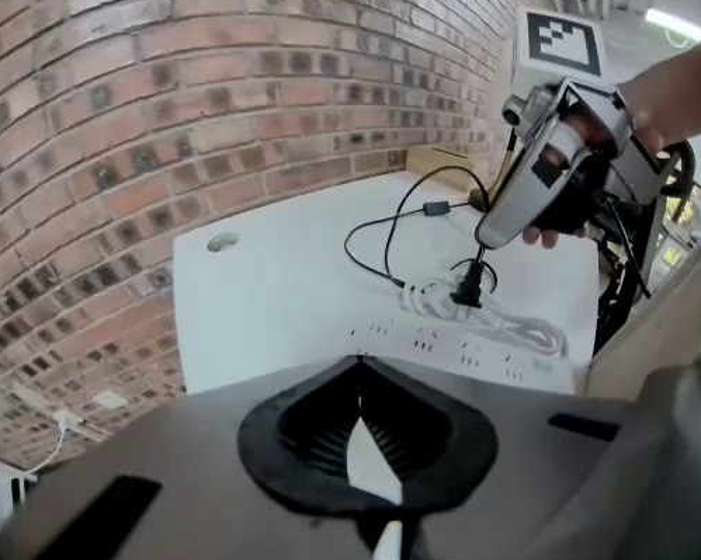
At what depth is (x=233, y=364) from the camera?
193mm

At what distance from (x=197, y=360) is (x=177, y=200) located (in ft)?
1.017

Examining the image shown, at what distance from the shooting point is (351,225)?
378mm

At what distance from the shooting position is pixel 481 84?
1.933 feet

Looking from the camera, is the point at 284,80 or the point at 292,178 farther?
the point at 292,178

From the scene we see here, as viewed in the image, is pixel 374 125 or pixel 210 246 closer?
pixel 210 246

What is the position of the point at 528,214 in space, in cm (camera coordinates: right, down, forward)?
(12.0, -4.2, 11.2)

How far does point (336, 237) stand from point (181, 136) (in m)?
0.328

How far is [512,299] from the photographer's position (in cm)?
24.9

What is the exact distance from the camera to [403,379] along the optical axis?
86 mm

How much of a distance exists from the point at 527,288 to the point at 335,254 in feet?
0.978

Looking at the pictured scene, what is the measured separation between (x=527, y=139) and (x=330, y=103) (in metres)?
0.416

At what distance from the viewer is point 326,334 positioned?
0.222 metres

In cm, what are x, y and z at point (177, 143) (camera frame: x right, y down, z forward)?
(-30.1, -22.5, 26.0)

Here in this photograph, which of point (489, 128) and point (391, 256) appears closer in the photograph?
point (391, 256)

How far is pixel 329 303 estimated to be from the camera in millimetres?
251

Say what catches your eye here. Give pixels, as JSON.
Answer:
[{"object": "white power strip", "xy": [468, 354]}, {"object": "bundled white cord", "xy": [437, 302]}]

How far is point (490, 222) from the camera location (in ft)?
0.431
